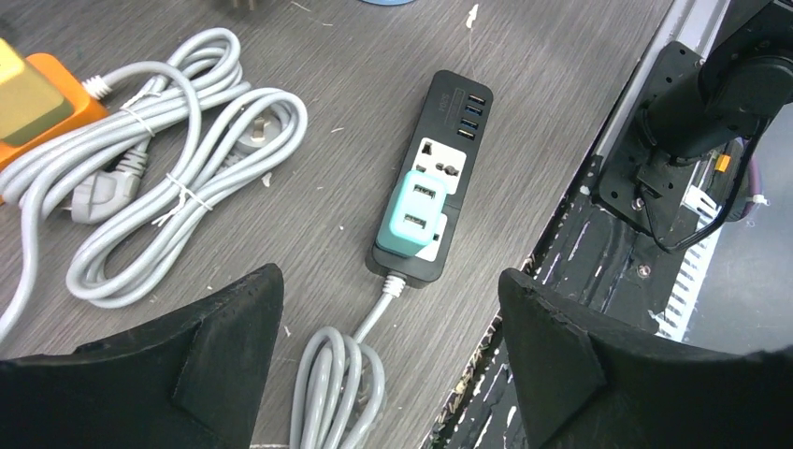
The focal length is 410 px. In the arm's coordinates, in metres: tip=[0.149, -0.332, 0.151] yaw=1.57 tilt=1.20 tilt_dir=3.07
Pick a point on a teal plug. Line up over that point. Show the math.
Teal plug: pixel (409, 226)
Where the gripper would land: (355, 314)
Offset right in the image ≈ 0.020 m
Offset up in the image ≈ 0.038 m
Image right, in the arm's axes = (cos(yaw), sin(yaw)) = (cos(1.57), sin(1.57)) = (0.001, 1.000)
Image up, in the arm's axes = (-sin(yaw), cos(yaw)) = (-1.000, 0.001)
Move = offset right * image right + offset up * image up = 0.020 * (0.001, 1.000) + 0.038 * (-1.000, 0.001) = (-0.038, 0.020) m
Goal = tip + move = (0.149, -0.332) + (-0.038, 0.020) = (0.111, -0.312) m
Distance to move = sqrt((-0.038)^2 + 0.020^2) = 0.043 m
Lined up already (within 0.02 m)? 0.043 >= 0.02, so no
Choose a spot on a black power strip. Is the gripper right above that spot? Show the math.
Black power strip: pixel (458, 103)
Where the gripper would land: (355, 314)
Offset right in the image ≈ 0.067 m
Offset up in the image ≈ 0.149 m
Image right, in the arm's axes = (cos(yaw), sin(yaw)) = (cos(1.57), sin(1.57)) = (0.001, 1.000)
Image up, in the arm's axes = (-sin(yaw), cos(yaw)) = (-1.000, 0.001)
Move = offset right * image right + offset up * image up = 0.067 * (0.001, 1.000) + 0.149 * (-1.000, 0.001) = (-0.149, 0.067) m
Goal = tip + move = (0.149, -0.332) + (-0.149, 0.067) = (0.000, -0.265) m
Distance to move = sqrt((-0.149)^2 + 0.067^2) = 0.163 m
Lined up (within 0.02 m)? 0.163 >= 0.02, so no
